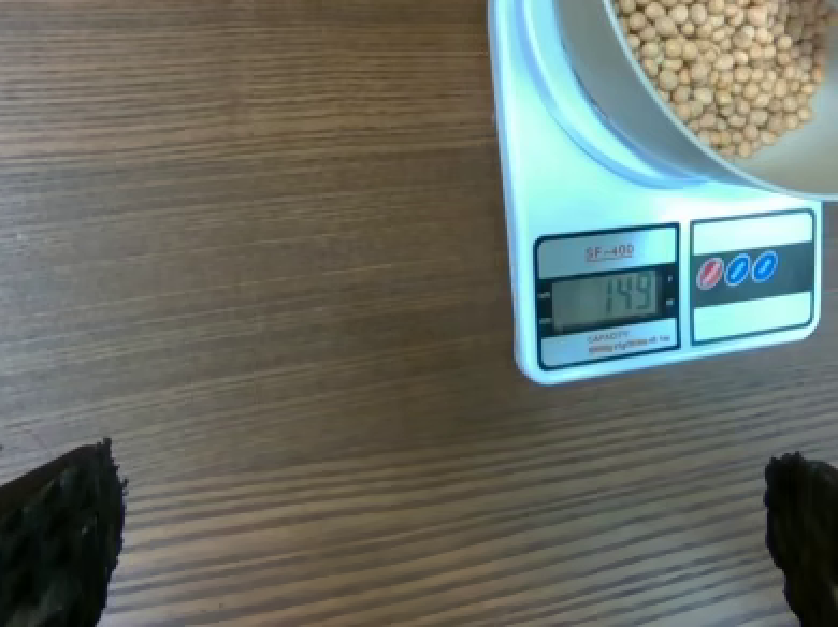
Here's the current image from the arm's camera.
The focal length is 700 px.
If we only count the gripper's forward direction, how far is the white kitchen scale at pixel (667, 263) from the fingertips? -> 190 millimetres
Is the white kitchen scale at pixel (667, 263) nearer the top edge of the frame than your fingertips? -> yes
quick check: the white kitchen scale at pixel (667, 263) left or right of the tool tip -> right
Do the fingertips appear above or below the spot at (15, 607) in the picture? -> above
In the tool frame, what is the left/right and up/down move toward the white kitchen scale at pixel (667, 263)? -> 87 millimetres to the right / 65 millimetres down
